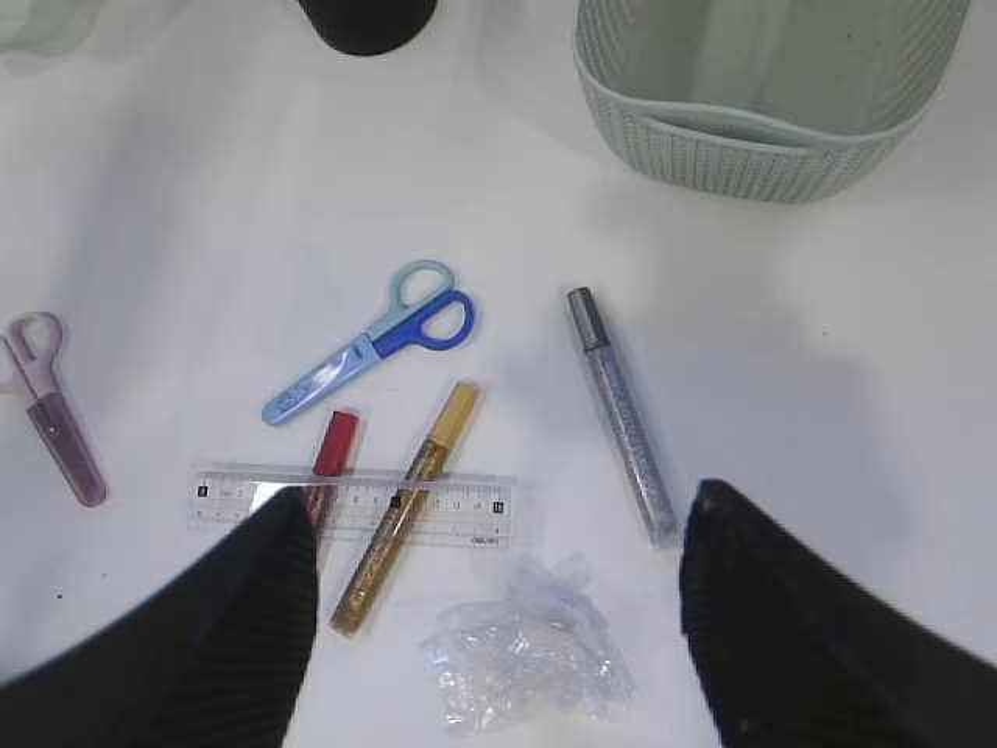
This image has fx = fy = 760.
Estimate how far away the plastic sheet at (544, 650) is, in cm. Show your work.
True size ≈ 8.2 cm
Edges: (443, 699), (605, 621)
Size in the image = sqrt((605 - 443)^2 + (699 - 621)^2) = 180 px
Distance from the camera = focal length * true size / size in the image = 760 * 8.2 / 180 = 34.6 cm
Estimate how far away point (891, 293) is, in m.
0.363
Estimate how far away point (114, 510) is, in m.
0.407
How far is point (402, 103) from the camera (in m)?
0.442
